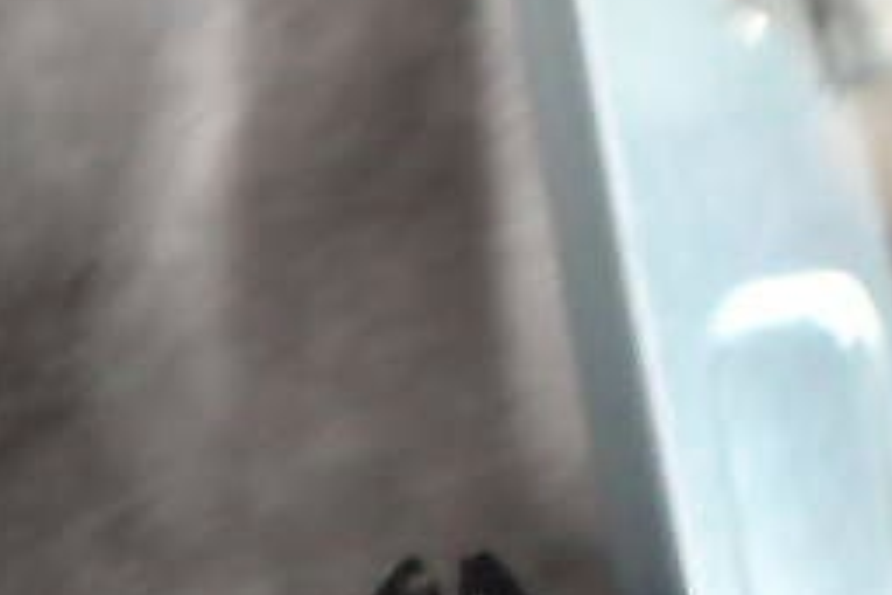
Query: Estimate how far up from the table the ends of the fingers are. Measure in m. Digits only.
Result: 0.017
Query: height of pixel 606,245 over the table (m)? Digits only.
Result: 0.046
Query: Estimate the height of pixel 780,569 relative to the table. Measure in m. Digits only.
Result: 0.049
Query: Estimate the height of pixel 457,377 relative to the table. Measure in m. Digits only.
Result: 0.000
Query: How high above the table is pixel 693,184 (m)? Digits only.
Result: 0.046
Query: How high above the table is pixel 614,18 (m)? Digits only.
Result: 0.046
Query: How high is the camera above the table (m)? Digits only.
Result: 0.116
